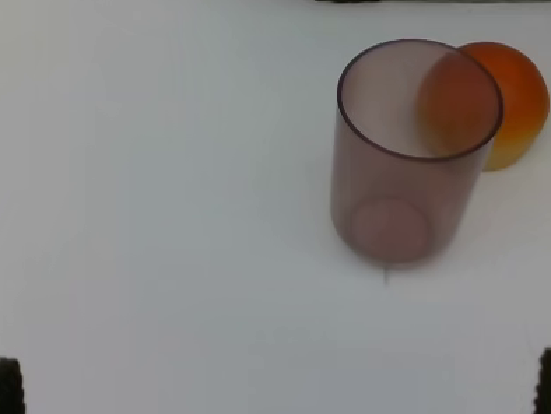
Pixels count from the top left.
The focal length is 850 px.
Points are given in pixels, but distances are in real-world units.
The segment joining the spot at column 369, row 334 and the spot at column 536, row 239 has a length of 4 inches.
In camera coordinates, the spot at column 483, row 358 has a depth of 16 inches.
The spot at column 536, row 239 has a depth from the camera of 17 inches.
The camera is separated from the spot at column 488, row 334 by 16 inches.
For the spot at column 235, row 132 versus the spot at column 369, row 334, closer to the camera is the spot at column 369, row 334.
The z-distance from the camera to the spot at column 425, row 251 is 16 inches.
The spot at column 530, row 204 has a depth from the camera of 18 inches.
